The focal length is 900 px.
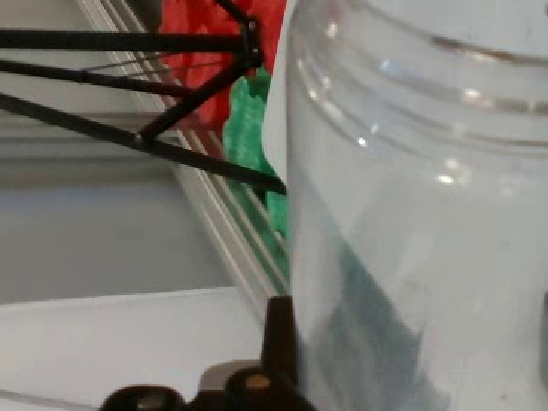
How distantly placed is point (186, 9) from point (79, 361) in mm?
574

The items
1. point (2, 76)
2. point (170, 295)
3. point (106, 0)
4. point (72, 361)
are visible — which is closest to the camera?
point (72, 361)

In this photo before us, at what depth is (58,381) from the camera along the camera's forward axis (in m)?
0.884

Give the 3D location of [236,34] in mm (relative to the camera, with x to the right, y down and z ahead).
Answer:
(-44, -198, 1040)

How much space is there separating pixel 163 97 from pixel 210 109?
13.8 centimetres

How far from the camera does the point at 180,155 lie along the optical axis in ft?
2.990

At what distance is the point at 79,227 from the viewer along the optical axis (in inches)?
44.14

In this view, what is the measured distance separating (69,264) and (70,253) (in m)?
0.023

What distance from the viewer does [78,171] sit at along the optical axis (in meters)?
1.213

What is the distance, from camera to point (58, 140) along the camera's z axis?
3.922 feet

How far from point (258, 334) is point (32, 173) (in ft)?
1.334

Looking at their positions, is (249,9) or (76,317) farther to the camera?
(249,9)

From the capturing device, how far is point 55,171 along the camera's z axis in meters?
1.202

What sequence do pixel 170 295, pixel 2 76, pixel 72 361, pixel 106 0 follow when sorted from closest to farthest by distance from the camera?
pixel 72 361 → pixel 170 295 → pixel 2 76 → pixel 106 0

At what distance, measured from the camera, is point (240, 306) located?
1031mm

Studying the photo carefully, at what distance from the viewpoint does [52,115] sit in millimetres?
890

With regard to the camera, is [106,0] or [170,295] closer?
[170,295]

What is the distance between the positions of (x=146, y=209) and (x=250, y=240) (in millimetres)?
205

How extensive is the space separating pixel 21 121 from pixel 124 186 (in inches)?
6.25

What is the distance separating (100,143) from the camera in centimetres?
121.6

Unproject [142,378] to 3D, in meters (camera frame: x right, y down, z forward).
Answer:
(-0.131, 0.173, 0.901)

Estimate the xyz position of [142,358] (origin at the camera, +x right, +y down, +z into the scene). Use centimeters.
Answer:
(-13.6, 15.8, 93.3)
